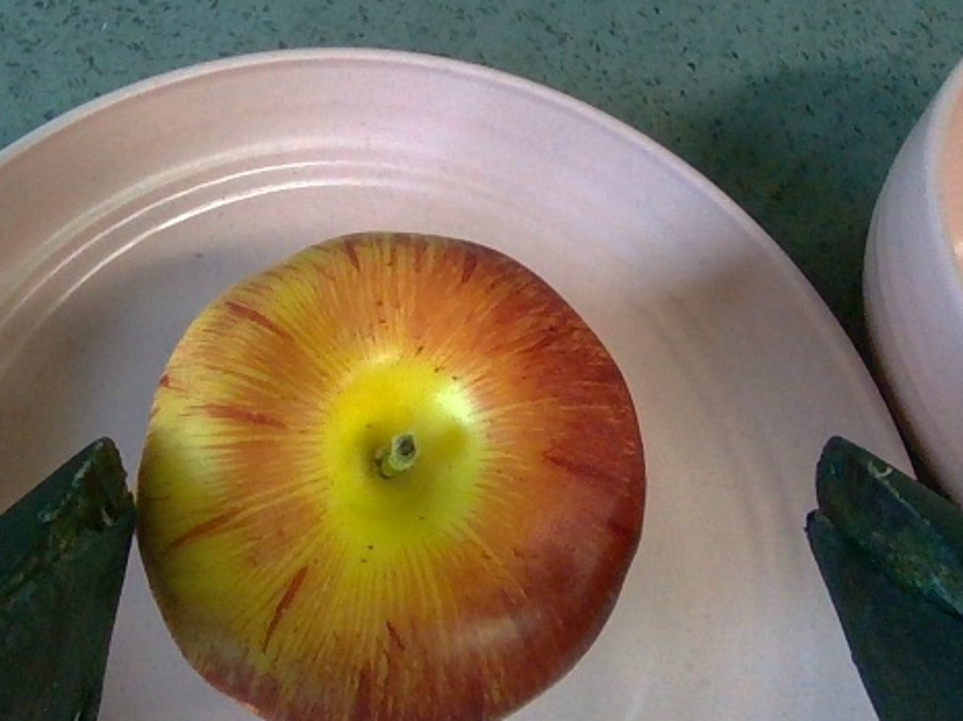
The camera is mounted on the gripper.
Q1. How far left/right must the TCP travel to sit in line with the plate at (x=9, y=332)? Report lengths in centimetres. Return JSON. Positive means right.
A1. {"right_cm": -8.1}

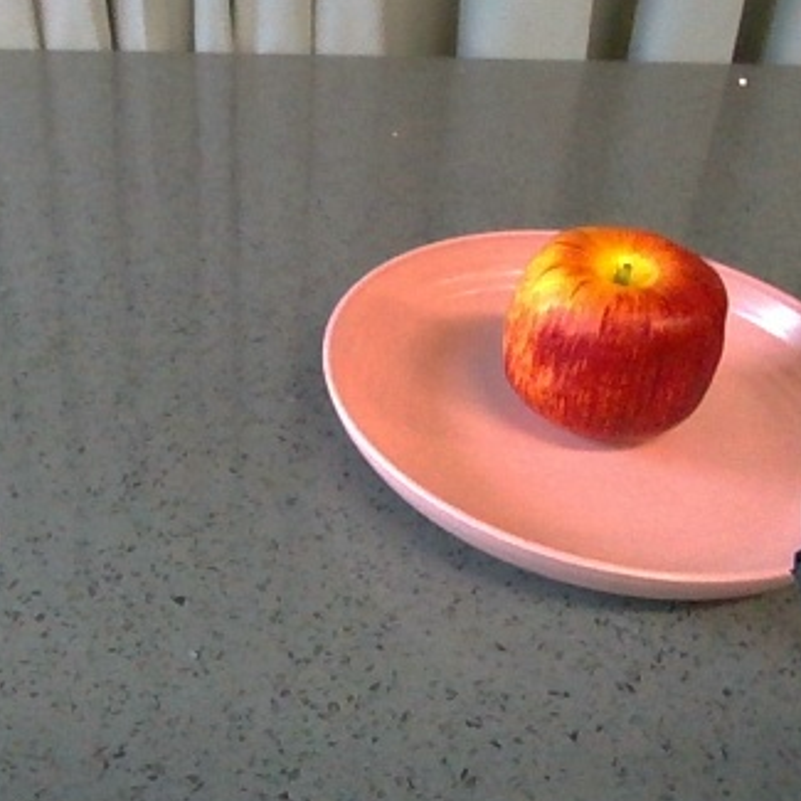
Q2. How far left/right must the TCP travel to sit in line with the apple at (x=614, y=331)? Report lengths in centimetres. Return JSON. Use signs: + is right.
A2. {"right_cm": 9.2}

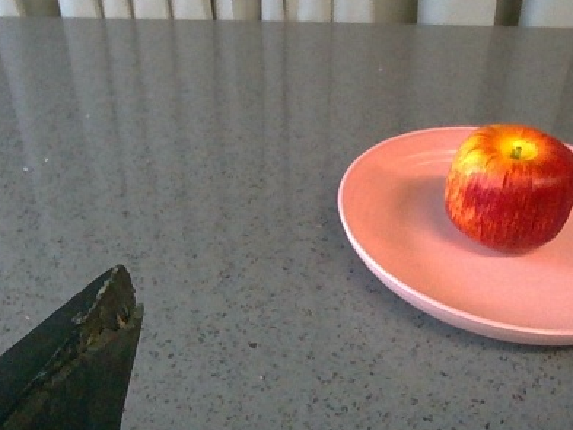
Q3. How far left/right must the TCP travel to sit in line with the wide pink plate at (x=554, y=295)? Report lengths in centimetres. Return JSON. Positive means right.
A3. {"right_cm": 11.9}

